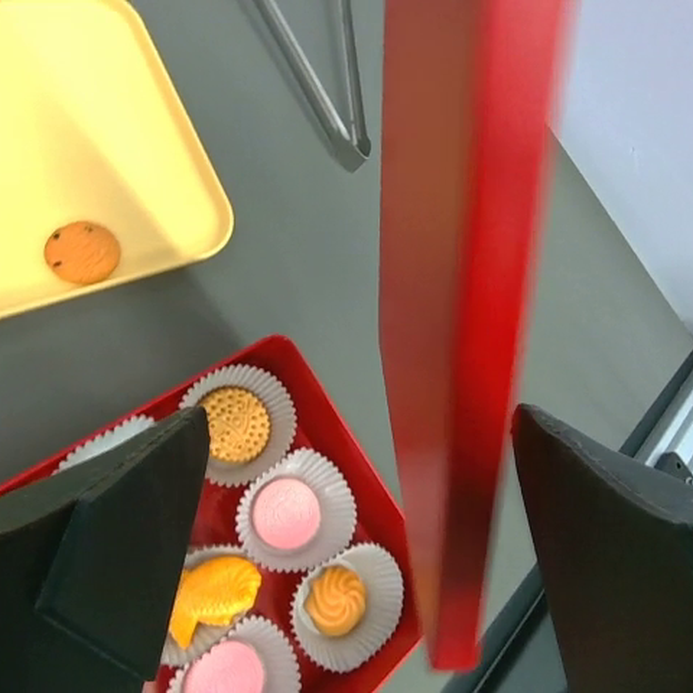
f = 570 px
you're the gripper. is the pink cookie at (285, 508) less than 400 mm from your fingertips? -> Yes
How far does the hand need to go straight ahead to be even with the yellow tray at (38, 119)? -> Roughly 268 mm
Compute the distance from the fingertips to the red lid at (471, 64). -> Roughly 90 mm
